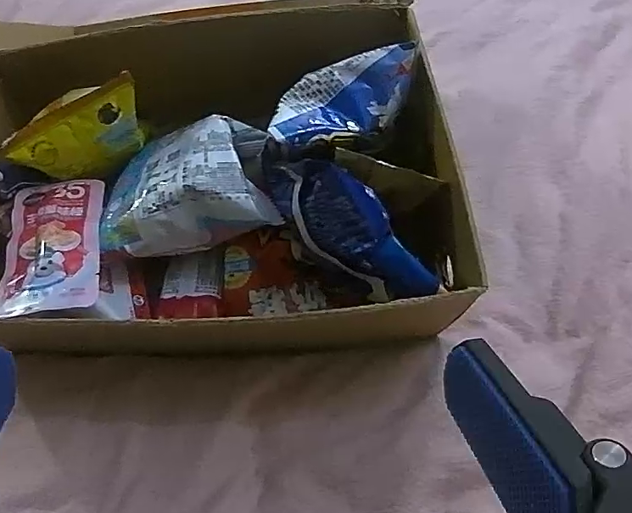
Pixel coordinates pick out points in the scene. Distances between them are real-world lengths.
Measured point to point, the spot at (620,42) and the spot at (418,337) are 0.494 m apart.
The spot at (528,50) sits deeper in the scene than the spot at (585,181), by 0.132 m.
Straight-line distance, the spot at (375,78) to the spot at (315,439): 0.191 m.
Taking depth into account, the spot at (263,306) and the spot at (585,181) are 0.272 m apart.
